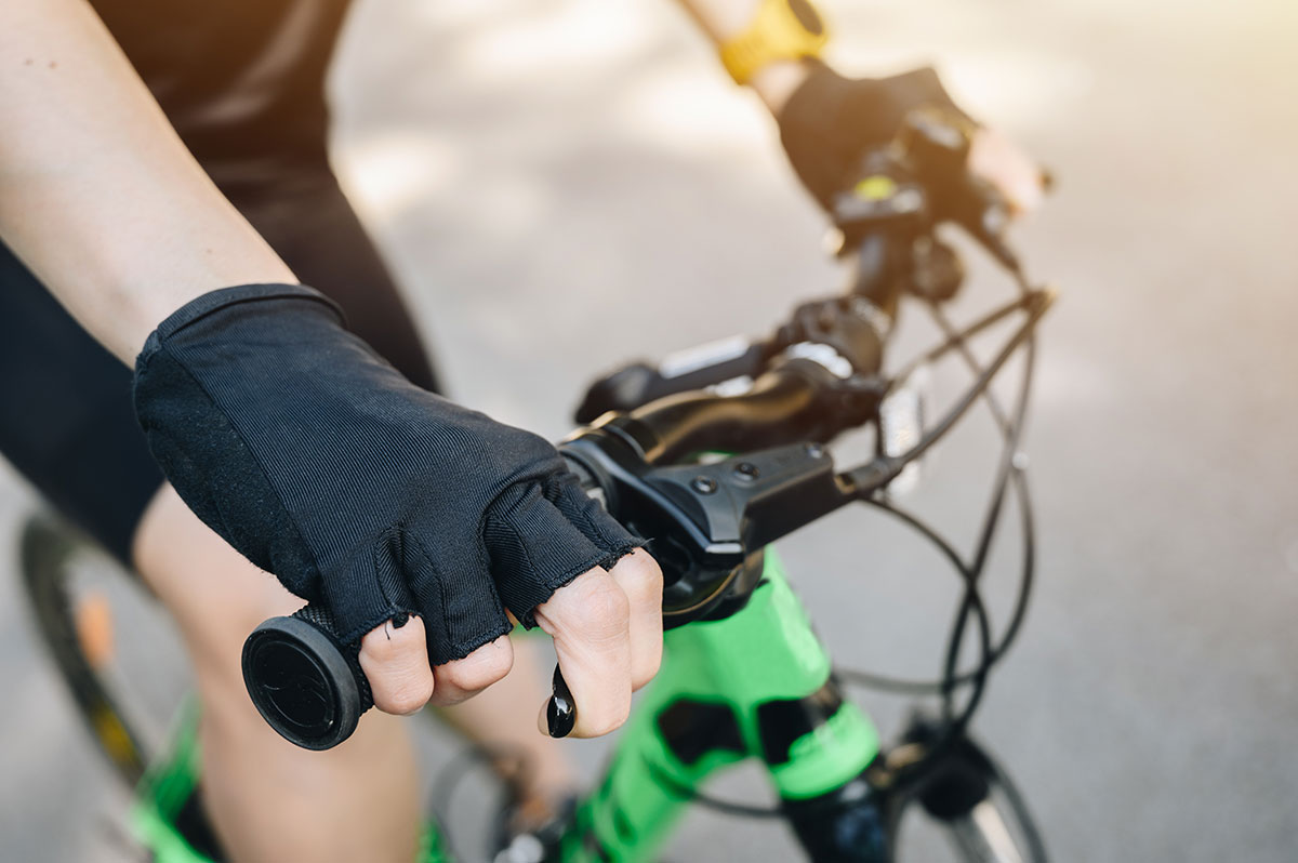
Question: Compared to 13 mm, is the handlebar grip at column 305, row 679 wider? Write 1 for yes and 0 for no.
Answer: 1

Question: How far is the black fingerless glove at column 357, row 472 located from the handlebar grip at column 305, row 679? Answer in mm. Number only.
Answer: 59

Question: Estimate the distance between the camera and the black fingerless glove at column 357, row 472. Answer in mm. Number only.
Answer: 428

